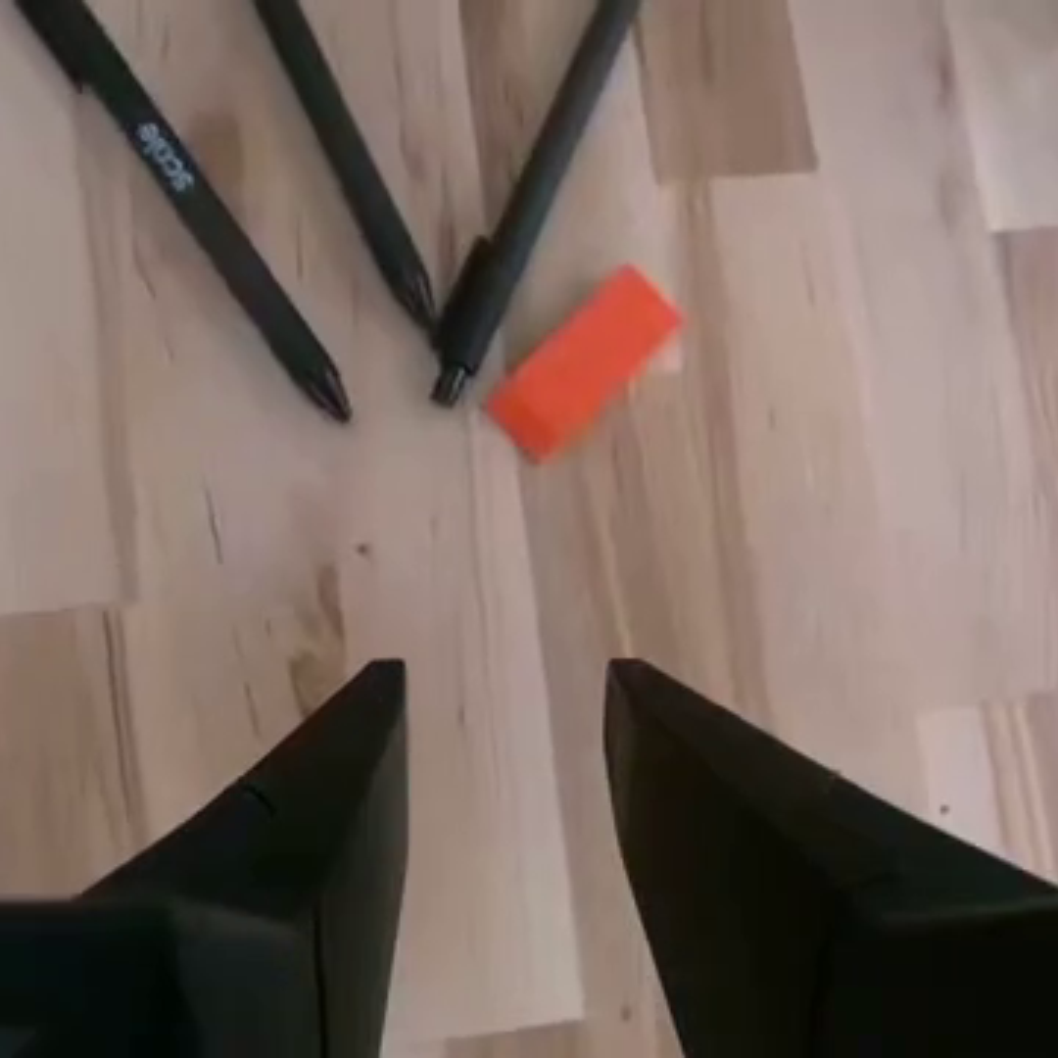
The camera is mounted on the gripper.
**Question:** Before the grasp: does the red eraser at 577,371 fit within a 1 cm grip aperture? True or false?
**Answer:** false

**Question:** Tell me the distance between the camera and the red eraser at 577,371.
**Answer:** 22.0 cm

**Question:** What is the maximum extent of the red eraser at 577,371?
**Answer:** 5.0 cm

